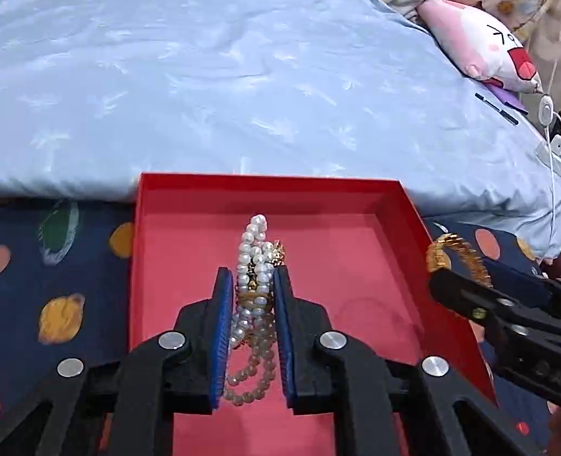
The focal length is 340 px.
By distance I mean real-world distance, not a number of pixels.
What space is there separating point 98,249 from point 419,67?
28.13 inches

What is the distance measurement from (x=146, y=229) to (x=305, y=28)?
0.529 metres

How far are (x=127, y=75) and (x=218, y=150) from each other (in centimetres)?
16.1

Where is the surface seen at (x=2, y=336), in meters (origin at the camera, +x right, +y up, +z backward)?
(-0.198, -0.088, -0.173)

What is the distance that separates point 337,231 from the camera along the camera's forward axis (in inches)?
12.47

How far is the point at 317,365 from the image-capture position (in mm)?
75

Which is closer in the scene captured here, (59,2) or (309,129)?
(309,129)

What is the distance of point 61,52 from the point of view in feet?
1.051

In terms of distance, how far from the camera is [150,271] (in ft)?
0.793

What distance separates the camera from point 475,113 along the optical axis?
0.572m

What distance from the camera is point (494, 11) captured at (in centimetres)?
81.8

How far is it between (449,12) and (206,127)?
91.1 centimetres

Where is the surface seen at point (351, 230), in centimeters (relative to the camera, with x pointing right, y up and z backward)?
(6.9, -0.3, -32.2)

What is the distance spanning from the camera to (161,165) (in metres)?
0.265

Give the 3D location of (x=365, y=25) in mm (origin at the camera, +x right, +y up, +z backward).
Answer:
(226, 502, -721)

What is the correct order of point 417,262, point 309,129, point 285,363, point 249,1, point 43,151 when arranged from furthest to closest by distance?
point 249,1, point 309,129, point 417,262, point 43,151, point 285,363

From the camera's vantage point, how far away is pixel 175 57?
14.83 inches

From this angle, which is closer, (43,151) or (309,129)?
(43,151)

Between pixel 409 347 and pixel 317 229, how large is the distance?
0.449ft

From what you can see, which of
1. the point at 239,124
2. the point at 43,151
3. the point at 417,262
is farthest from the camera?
the point at 239,124

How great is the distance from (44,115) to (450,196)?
0.454 metres

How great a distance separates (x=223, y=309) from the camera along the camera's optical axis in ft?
0.299
